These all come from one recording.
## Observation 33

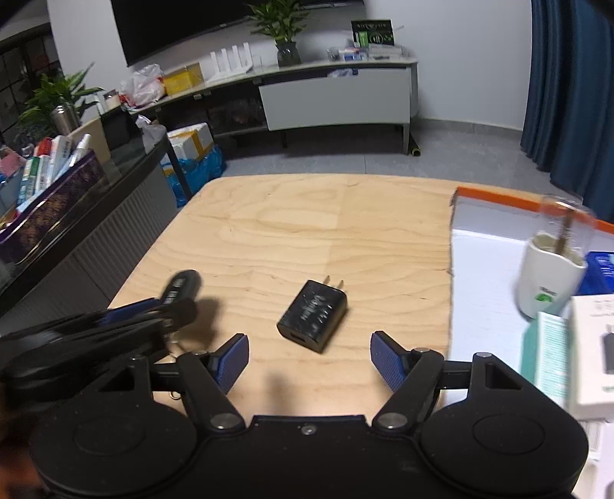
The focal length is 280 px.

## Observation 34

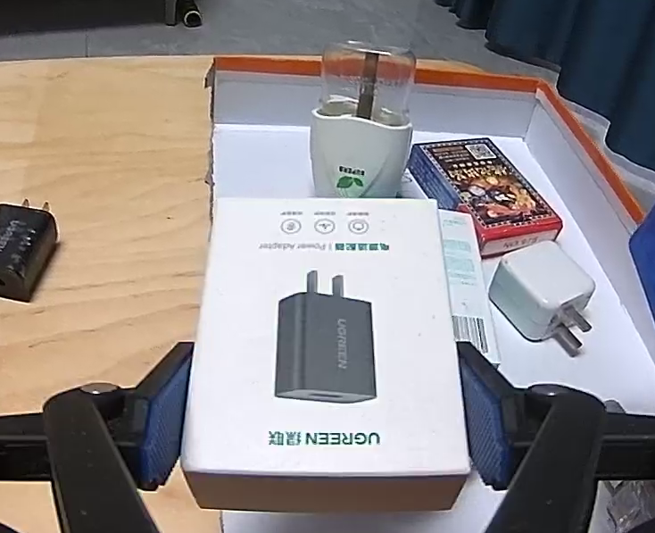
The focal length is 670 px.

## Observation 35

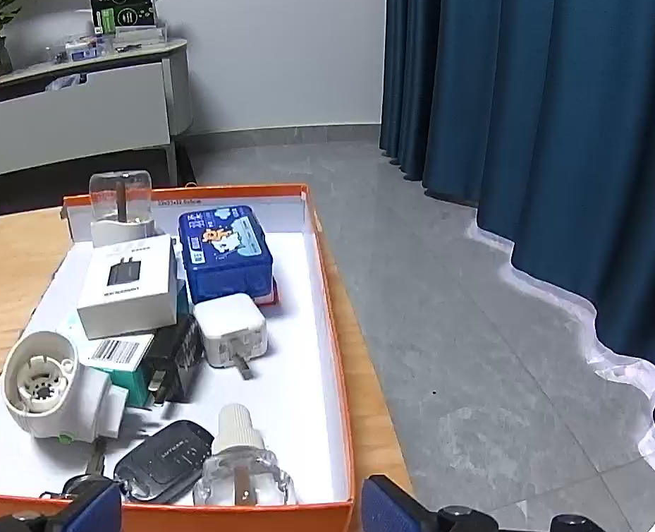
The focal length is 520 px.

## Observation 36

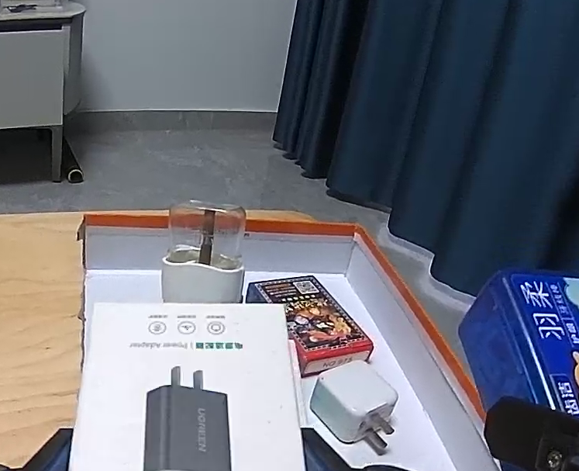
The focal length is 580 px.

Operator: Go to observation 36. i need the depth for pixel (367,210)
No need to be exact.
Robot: 1573 mm
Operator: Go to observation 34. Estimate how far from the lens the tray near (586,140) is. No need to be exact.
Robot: 384 mm
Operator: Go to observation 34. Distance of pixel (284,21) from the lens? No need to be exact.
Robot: 1438 mm
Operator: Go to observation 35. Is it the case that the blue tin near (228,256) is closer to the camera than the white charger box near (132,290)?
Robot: Nope
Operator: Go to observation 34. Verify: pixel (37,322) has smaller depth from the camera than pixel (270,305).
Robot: Nope
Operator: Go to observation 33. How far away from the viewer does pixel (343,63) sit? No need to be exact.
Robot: 901 mm
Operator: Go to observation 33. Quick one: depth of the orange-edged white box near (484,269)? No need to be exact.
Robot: 219 mm
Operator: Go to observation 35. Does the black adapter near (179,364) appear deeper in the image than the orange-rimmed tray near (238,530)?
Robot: Yep
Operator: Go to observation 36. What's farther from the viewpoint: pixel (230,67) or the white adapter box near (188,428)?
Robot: Pixel (230,67)
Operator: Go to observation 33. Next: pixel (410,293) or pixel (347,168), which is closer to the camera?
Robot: Pixel (410,293)
